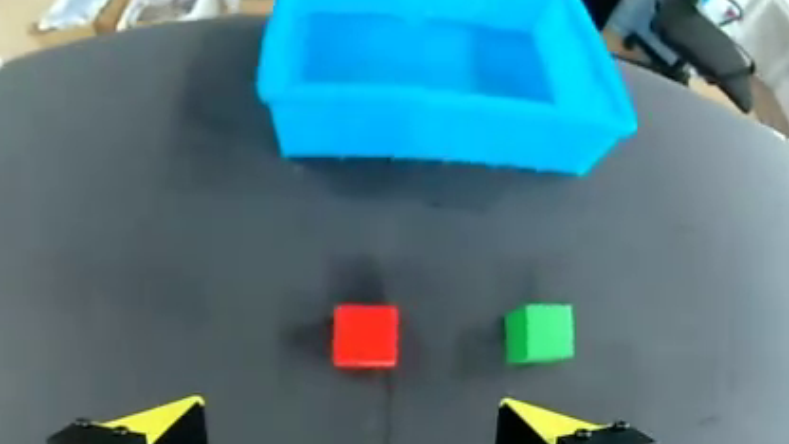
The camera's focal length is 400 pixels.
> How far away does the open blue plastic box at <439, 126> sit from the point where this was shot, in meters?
0.221 m.
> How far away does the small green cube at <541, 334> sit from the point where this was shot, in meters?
0.197 m.
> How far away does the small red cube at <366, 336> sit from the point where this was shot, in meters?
0.196 m.
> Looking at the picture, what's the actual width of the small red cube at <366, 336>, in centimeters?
Something like 3.3 cm.
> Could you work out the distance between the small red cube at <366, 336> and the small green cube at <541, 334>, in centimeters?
They're about 9.6 cm apart.
